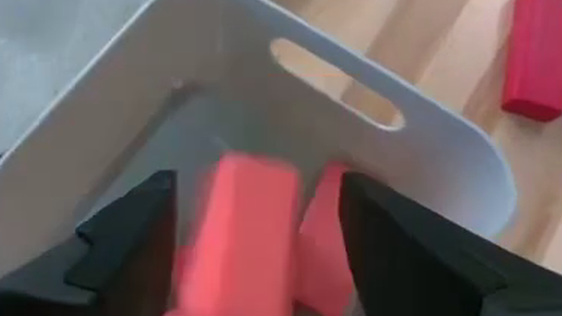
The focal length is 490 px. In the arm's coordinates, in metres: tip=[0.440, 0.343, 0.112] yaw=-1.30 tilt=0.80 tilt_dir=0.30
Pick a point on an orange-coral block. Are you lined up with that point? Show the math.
Orange-coral block: at (242, 235)
Spot straight below the gripper: (257, 255)
Error right in the picture ≈ -0.005 m
Error up in the picture ≈ 0.008 m
Picture right, in the arm's axes = (cos(yaw), sin(yaw)) = (cos(-1.30), sin(-1.30)) = (0.267, -0.964)
Picture up, in the arm's axes = (-sin(yaw), cos(yaw)) = (0.964, 0.267)
Move = error right × picture right + error up × picture up = -0.005 × (0.267, -0.964) + 0.008 × (0.964, 0.267) = (0.006, 0.007) m
Target = tip + move = (0.440, 0.343) + (0.006, 0.007) = (0.446, 0.350) m
Distance to move = √(0.006² + 0.007²) = 0.009 m
Lined up (within 0.02 m)? 0.009 < 0.02, so yes
